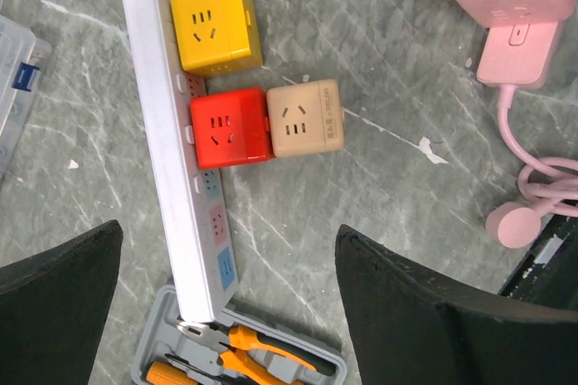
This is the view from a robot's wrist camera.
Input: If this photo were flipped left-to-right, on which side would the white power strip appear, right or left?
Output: Right.
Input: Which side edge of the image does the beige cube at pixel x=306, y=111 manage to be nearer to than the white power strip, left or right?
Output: Right.
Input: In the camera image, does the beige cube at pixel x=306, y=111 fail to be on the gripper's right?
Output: No.
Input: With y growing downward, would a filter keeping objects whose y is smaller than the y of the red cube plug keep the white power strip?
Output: No.
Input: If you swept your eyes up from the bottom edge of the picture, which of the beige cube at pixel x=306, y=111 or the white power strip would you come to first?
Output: The white power strip.
